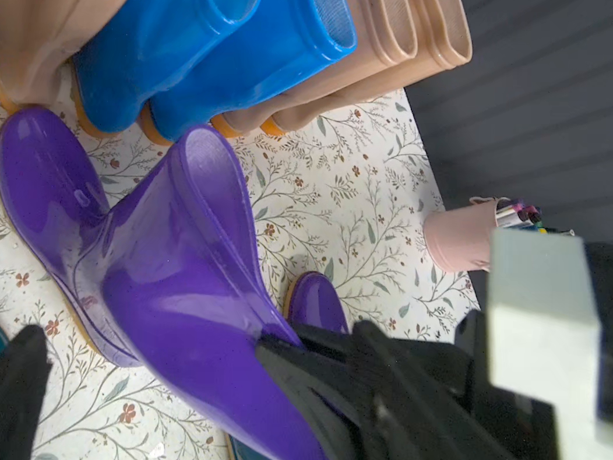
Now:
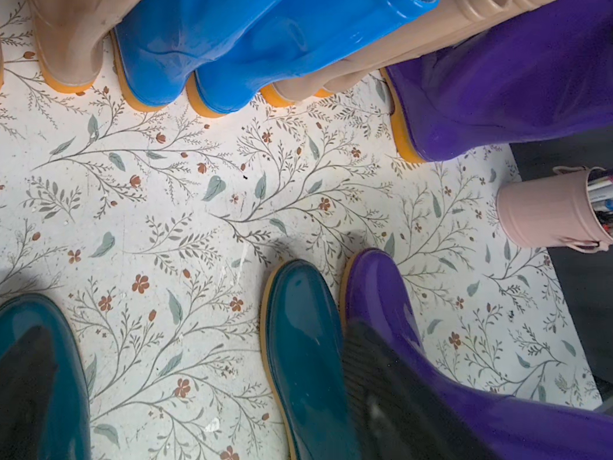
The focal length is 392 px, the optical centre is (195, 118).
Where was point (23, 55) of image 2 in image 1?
out of view
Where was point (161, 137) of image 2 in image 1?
[115, 163]
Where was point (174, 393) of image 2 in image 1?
[119, 419]
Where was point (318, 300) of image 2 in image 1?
hidden
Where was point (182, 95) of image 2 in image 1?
[136, 123]
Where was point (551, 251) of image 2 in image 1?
[471, 275]
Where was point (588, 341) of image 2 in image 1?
hidden
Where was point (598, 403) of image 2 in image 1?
hidden
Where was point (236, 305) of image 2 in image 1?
hidden
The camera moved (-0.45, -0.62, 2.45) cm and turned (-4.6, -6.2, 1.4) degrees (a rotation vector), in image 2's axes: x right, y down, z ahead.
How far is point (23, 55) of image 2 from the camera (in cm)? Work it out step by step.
Same point in image 1: out of view, so can't triangulate
Depth by eye: about 39.9 cm
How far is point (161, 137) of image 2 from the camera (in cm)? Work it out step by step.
Same point in image 1: (115, 163)
Lens distortion: small
With the camera's turn undone = (115, 163) rotated by (4.6, 6.2, -1.4) degrees = (159, 132)
Shift in y = 132 - 137 = -5 px, too small to triangulate
Depth by eye: about 42.8 cm
